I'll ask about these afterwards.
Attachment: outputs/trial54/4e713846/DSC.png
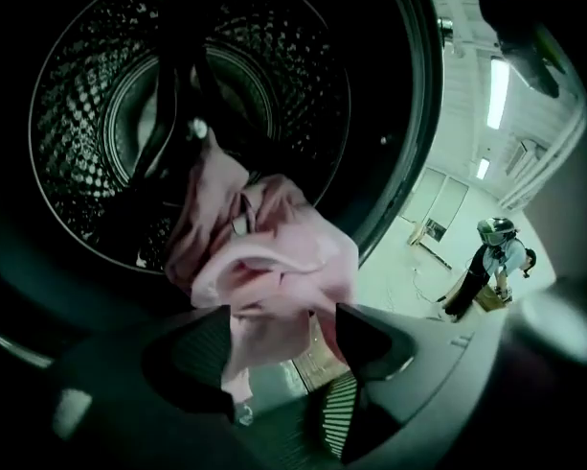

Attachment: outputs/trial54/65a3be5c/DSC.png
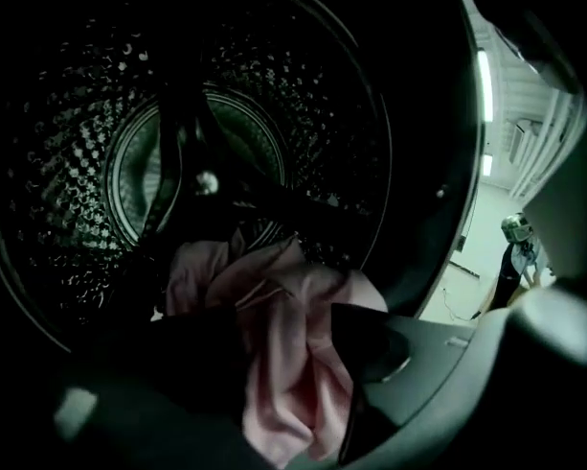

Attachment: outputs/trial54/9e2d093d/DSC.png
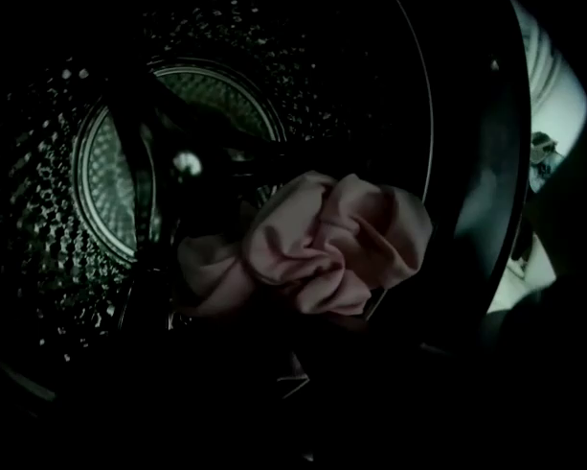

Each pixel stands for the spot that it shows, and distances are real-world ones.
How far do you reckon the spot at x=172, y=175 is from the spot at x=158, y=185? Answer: 40 millimetres.
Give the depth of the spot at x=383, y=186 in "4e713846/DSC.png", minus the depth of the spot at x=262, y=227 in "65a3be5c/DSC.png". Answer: -331 millimetres.
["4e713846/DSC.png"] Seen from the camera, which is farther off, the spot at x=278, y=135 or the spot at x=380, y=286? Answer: The spot at x=380, y=286.
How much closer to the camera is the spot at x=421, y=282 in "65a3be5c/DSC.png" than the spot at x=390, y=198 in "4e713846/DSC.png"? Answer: 49 millimetres.
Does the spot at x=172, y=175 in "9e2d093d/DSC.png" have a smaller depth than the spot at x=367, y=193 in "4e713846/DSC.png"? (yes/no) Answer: No.
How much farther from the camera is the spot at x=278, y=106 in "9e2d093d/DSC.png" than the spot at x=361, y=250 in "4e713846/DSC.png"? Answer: 56 millimetres.
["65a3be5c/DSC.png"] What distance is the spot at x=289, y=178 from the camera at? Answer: 457 millimetres.
